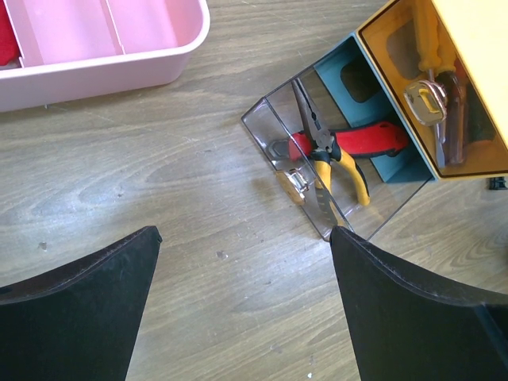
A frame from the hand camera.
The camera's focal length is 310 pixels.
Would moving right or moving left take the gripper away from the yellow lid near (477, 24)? left
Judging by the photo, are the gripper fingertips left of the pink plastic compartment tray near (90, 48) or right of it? right
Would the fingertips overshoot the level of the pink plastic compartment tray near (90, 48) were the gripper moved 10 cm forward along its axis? no
